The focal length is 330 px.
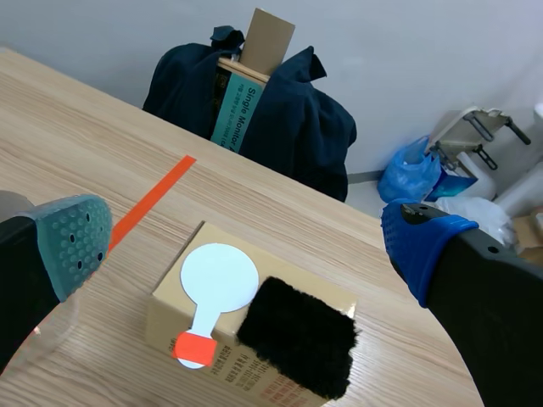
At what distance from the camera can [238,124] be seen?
0.634 metres

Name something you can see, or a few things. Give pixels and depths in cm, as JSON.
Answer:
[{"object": "white disc paddle", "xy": [220, 279], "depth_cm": 29.5}, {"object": "cardboard box", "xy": [170, 319], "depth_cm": 27.7}]

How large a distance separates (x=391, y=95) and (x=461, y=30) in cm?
38.1

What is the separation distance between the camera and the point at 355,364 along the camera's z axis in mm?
389

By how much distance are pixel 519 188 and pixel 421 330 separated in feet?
6.611

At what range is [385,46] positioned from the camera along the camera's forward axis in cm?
128.8

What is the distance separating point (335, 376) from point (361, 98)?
1.369m

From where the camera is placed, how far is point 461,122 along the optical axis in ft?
6.155

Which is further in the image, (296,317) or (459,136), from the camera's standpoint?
(459,136)

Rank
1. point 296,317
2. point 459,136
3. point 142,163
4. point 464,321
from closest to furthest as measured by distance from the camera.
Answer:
1. point 464,321
2. point 296,317
3. point 142,163
4. point 459,136

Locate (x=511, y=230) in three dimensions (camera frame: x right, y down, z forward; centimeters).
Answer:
(137.4, 16.9, 192.2)

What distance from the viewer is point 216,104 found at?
0.625 metres

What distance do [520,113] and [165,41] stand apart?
2.140 m

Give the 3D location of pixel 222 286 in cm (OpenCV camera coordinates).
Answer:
(-4.7, 7.4, 29.1)

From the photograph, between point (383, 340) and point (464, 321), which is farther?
point (383, 340)

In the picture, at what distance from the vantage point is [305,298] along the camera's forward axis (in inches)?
11.83

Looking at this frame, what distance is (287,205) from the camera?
1.786ft

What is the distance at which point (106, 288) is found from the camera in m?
0.360
